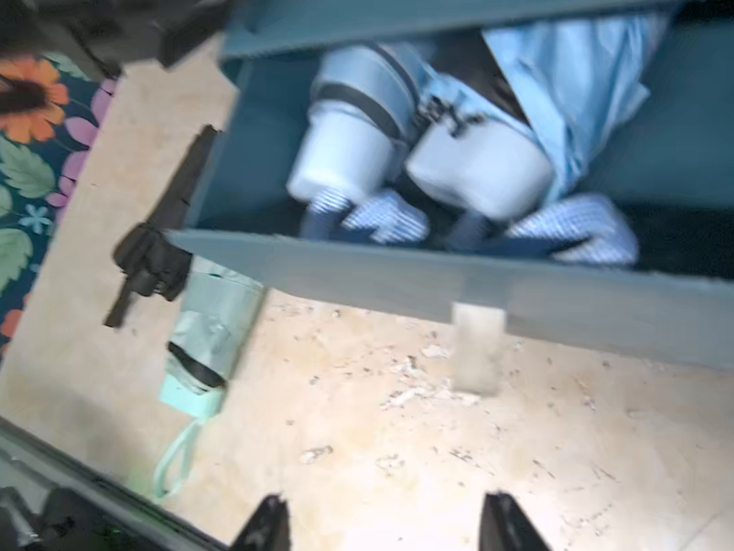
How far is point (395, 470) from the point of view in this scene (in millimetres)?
310

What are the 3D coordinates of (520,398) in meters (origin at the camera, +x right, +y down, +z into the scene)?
(0.098, 0.072, 0.290)

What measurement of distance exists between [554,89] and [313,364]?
275 mm

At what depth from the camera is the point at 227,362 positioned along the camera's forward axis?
1.222 feet

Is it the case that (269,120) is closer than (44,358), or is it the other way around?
(269,120)

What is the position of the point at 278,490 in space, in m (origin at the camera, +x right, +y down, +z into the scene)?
(-0.065, 0.149, 0.342)

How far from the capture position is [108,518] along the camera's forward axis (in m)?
0.393

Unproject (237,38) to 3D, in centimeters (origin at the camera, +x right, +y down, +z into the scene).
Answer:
(-4.2, -7.2, 14.5)

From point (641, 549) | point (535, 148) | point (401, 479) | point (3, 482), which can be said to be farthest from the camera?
point (3, 482)

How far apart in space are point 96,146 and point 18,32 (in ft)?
1.742

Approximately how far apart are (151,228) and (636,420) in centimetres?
40.1

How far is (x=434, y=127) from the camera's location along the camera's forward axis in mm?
148

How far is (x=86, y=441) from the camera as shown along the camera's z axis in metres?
0.443

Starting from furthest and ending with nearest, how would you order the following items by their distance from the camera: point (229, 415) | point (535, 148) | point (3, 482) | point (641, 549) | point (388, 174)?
point (3, 482) > point (229, 415) > point (641, 549) > point (388, 174) > point (535, 148)

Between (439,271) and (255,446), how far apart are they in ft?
0.973

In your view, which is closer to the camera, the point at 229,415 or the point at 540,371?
the point at 540,371

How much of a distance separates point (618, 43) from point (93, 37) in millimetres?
150

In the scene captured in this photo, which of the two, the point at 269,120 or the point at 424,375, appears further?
the point at 424,375

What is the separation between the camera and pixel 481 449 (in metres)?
0.291

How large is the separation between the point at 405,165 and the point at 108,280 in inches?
17.84

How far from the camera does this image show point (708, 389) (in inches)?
9.89

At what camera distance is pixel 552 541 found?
0.861 ft

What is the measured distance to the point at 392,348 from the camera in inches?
13.19
